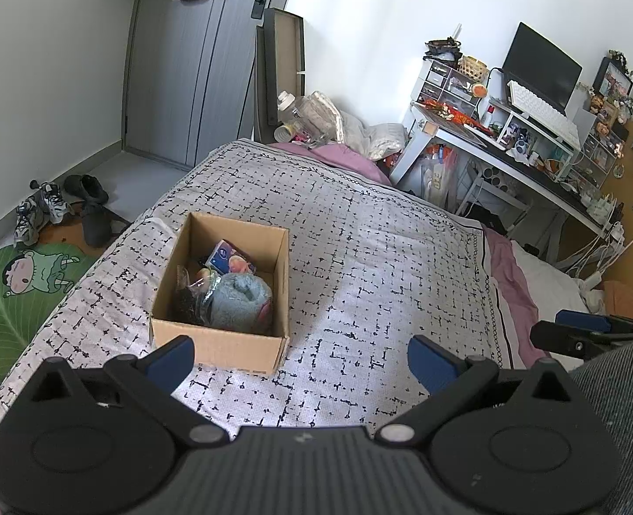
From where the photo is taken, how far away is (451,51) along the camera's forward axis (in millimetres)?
935

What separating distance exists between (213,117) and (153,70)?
41.0 centimetres

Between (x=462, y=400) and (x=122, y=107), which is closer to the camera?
(x=462, y=400)

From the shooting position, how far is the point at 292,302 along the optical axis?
49.1 cm

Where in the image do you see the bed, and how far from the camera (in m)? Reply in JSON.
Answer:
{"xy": [384, 248], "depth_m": 0.660}

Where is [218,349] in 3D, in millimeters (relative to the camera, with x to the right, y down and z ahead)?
(-106, 100, 335)

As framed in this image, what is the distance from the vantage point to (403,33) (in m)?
0.959

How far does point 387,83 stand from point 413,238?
719 mm

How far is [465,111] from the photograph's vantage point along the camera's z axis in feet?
3.361

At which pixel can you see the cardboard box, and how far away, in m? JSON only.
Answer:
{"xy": [218, 349], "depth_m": 0.333}

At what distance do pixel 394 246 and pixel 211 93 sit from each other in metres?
1.125

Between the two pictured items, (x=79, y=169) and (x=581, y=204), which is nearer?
(x=581, y=204)

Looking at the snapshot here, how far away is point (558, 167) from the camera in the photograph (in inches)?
40.89

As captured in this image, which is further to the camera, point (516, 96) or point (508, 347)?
point (516, 96)

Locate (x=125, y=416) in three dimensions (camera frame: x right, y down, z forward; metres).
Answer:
(-0.041, 0.035, 0.056)

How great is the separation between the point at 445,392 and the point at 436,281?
0.595 metres

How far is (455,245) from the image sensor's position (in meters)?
0.760

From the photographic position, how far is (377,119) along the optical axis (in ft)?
3.992

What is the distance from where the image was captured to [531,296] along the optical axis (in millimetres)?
721

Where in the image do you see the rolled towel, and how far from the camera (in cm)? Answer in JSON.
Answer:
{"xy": [238, 298], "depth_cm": 38.8}
